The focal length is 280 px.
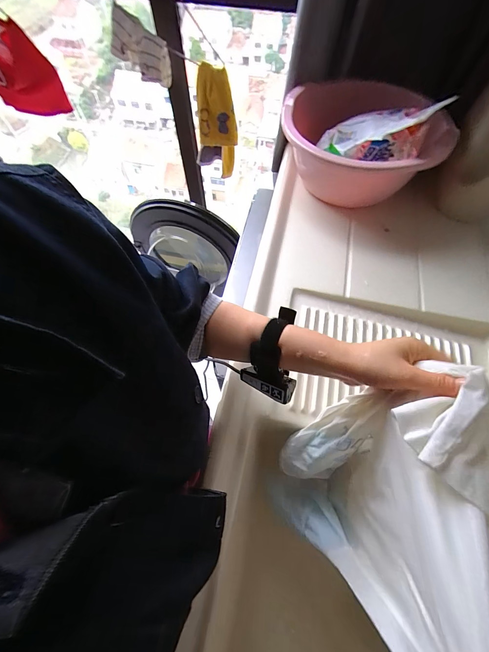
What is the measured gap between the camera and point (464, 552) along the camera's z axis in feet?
0.663

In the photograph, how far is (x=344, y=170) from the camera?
0.510 m

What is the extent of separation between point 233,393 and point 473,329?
1.435ft

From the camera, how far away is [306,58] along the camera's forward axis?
0.774 m

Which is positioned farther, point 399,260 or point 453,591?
point 399,260

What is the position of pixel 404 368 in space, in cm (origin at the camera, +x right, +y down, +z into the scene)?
(15.7, 4.1, 27.3)

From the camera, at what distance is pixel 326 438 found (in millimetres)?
392

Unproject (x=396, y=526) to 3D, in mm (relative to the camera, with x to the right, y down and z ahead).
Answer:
(148, 194, 274)

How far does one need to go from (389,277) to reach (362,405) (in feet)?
1.186

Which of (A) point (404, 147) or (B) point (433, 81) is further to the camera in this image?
(B) point (433, 81)

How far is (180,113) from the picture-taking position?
2.981ft

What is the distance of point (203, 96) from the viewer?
707mm

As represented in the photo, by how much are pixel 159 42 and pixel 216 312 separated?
2.459 feet

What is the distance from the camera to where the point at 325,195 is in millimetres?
617

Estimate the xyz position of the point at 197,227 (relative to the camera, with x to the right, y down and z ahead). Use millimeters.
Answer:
(-156, -332, 930)

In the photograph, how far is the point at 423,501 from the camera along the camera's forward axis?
24.4 cm

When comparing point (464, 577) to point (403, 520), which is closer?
point (464, 577)

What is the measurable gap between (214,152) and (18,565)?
3.206 ft

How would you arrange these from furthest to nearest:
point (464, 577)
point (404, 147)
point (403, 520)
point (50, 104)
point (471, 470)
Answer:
point (50, 104)
point (404, 147)
point (403, 520)
point (471, 470)
point (464, 577)

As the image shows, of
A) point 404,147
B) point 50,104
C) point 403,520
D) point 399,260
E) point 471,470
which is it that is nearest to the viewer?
point 471,470

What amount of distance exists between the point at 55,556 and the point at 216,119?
2.991 ft

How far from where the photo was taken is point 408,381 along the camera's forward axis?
0.267 m

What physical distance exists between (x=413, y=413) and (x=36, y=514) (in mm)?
280
